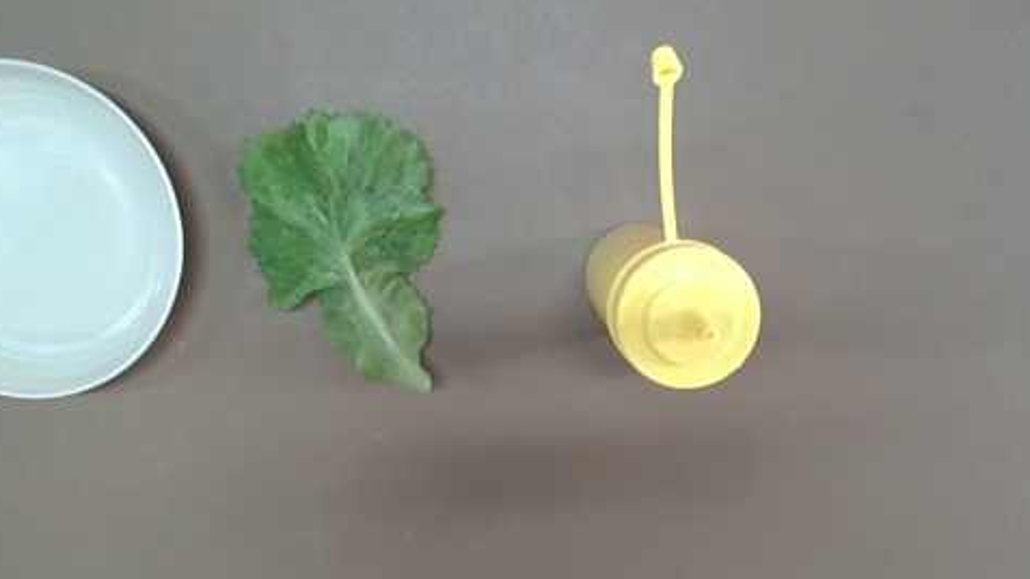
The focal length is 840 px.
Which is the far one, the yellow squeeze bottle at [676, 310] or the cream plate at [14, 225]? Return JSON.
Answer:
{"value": "cream plate"}
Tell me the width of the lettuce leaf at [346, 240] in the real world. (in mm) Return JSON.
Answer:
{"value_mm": 113}
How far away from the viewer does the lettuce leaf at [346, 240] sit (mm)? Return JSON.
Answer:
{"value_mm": 496}
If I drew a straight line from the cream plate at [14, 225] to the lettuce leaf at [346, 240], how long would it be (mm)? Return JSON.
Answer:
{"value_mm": 208}
